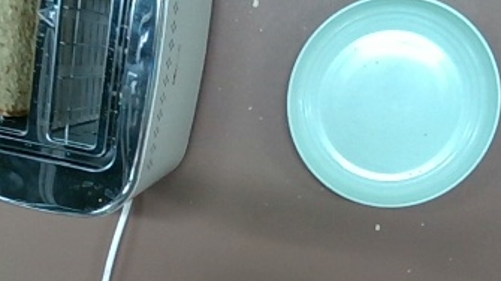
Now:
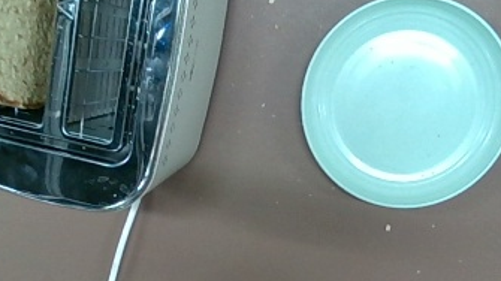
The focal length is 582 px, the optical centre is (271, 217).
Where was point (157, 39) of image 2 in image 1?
[142, 44]
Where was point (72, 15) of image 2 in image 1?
[53, 23]
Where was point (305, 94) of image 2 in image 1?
[291, 96]
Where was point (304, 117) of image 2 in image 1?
[290, 119]
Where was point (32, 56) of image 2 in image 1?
[15, 64]
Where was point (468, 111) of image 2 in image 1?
[454, 109]
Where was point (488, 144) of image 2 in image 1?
[474, 141]
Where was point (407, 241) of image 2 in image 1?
[397, 240]
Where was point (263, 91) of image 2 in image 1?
[250, 94]
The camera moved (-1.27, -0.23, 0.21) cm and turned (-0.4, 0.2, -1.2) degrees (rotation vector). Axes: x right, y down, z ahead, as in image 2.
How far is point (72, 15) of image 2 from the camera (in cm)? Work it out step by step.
Same point in image 1: (53, 23)
Lens distortion: small
Corrected for the turn = (53, 23) rotated by (0.4, -0.2, 1.2) degrees = (54, 14)
Shift in x = 54 - 72 = -18 px
Pixels from centre = 54 - 271 = -217 px
Depth = (focal length * move right - pixels from centre * move ahead) / shift = (582 * (-1.27) - (-217) * 0.21) / (-18) = (-739.14 - (-45.57)) / (-18) = -693.57 / (-18) = 38.5 cm
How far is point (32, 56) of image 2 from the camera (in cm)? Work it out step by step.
Same point in image 1: (15, 64)
Lens distortion: small
Corrected for the turn = (15, 64) rotated by (0.4, -0.2, 1.2) degrees = (15, 54)
Shift in x = 15 - 32 = -17 px
Pixels from centre = 15 - 271 = -256 px
Depth = (focal length * move right - pixels from centre * move ahead) / shift = (582 * (-1.27) - (-256) * 0.21) / (-17) = (-739.14 - (-53.76)) / (-17) = -685.38 / (-17) = 40.3 cm
